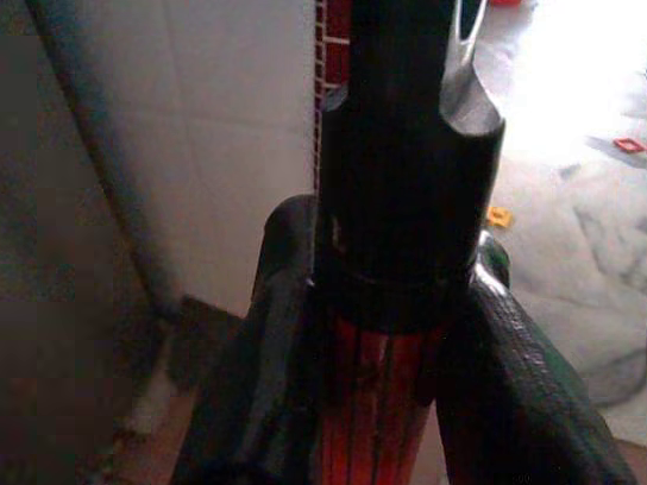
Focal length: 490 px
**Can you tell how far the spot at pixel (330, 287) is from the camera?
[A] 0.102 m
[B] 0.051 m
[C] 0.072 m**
C

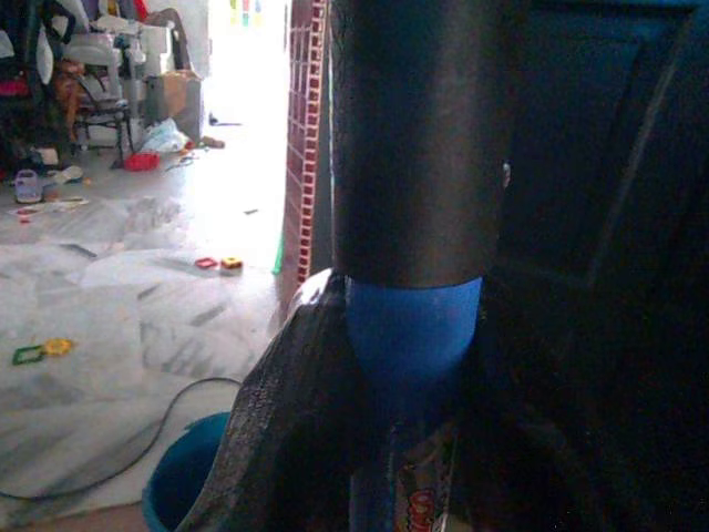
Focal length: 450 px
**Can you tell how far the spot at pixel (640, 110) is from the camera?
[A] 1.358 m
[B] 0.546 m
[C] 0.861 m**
B

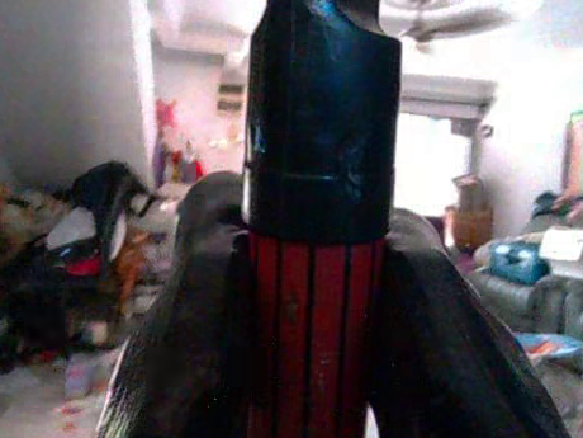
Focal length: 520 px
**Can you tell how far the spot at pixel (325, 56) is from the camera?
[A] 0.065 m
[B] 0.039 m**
A

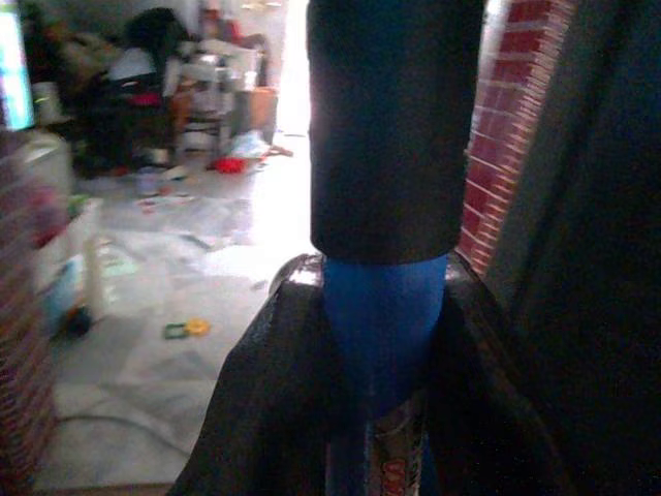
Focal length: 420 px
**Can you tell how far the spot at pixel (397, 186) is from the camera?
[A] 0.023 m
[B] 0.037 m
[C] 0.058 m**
C

